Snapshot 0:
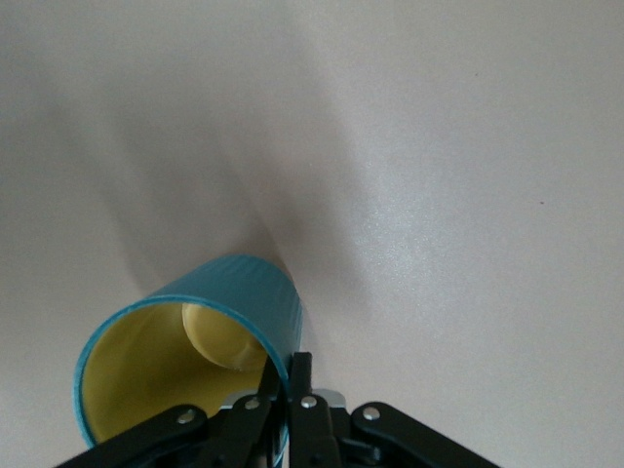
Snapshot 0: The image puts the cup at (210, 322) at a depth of twenty-two centimetres.
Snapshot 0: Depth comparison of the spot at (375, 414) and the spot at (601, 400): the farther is the spot at (601, 400).
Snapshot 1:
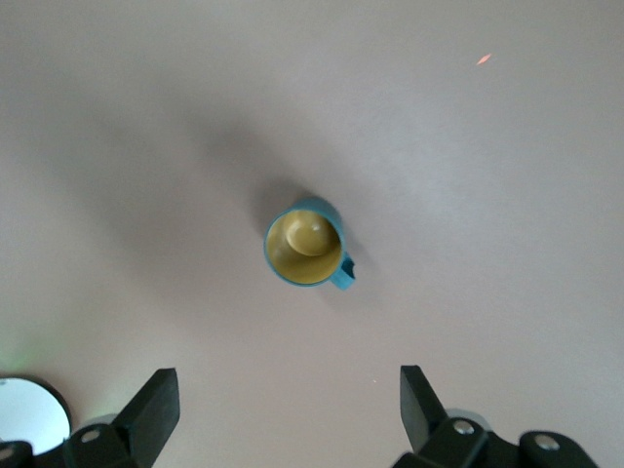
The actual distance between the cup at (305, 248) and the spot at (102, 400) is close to thirty-nine centimetres.
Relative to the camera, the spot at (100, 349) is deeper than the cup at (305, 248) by eight centimetres.
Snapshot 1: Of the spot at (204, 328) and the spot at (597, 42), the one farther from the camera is the spot at (204, 328).
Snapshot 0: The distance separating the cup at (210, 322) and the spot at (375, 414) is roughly thirteen centimetres.
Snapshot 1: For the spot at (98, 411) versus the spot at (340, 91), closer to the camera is the spot at (340, 91).
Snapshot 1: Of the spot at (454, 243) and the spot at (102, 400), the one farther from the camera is the spot at (102, 400).
